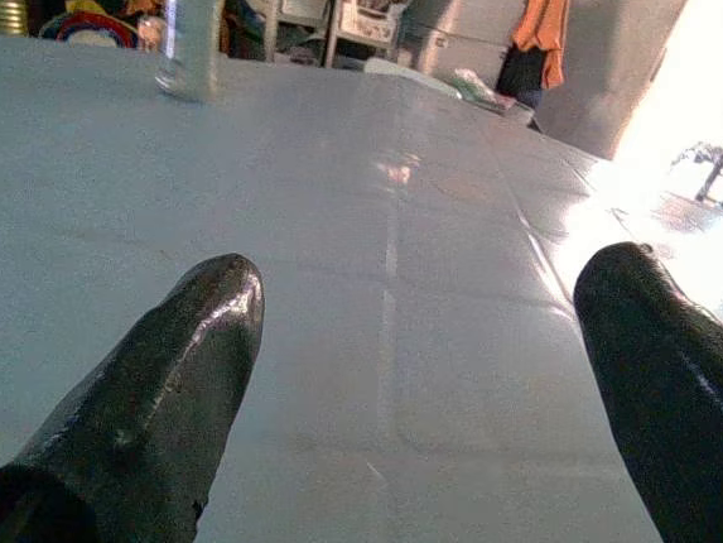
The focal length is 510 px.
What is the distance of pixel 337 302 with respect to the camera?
24.2 centimetres

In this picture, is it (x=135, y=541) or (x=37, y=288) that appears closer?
(x=135, y=541)

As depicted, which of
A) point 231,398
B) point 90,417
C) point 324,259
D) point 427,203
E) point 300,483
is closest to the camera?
point 90,417

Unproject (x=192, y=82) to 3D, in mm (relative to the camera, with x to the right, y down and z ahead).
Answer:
(-147, -164, 445)

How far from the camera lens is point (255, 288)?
0.098 meters

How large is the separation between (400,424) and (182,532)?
122 mm

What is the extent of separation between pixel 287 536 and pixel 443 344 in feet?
0.383

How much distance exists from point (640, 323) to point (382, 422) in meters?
0.120

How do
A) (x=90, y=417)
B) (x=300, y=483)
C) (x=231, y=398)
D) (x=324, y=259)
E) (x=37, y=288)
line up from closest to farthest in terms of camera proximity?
(x=90, y=417), (x=231, y=398), (x=300, y=483), (x=37, y=288), (x=324, y=259)

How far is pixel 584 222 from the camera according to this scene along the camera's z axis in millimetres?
449

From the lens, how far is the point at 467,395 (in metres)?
0.207

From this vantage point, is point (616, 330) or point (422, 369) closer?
point (616, 330)

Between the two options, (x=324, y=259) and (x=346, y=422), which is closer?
(x=346, y=422)

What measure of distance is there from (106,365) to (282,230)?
8.92 inches

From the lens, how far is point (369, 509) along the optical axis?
0.153 m

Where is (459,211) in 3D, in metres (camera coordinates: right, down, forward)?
(0.075, -0.046, 0.388)

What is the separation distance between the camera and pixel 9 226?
0.237m

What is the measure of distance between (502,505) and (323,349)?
88 millimetres

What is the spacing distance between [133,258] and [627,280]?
0.697 feet

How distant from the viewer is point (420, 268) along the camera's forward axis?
292mm

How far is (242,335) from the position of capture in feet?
0.295

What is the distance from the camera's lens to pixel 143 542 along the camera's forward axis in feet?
0.208

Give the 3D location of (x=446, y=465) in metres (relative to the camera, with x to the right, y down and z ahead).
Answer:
(0.029, 0.066, 0.174)
